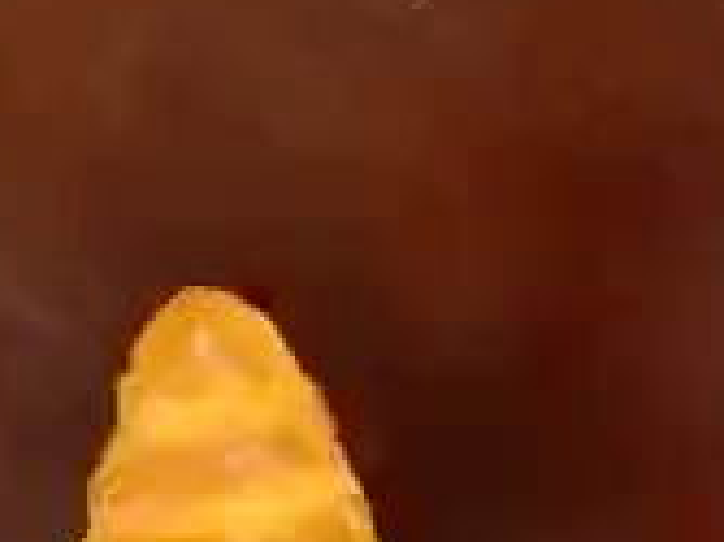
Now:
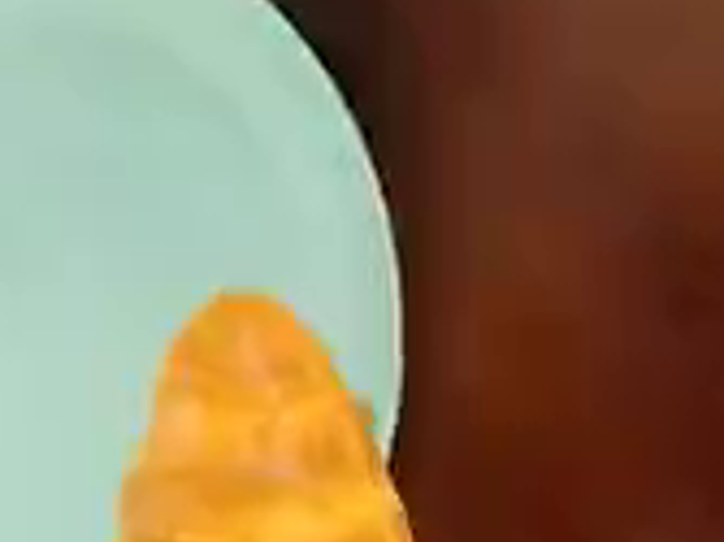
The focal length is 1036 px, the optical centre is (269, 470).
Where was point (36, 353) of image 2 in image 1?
out of view
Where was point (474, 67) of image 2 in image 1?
out of view
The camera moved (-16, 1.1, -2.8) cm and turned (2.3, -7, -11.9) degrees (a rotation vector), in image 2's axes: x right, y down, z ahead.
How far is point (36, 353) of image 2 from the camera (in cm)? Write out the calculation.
In image 1: out of view, so can't triangulate
Depth by eye ≈ 33.8 cm
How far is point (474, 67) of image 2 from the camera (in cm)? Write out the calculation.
In image 1: out of view, so can't triangulate
Depth by eye ≈ 27.4 cm
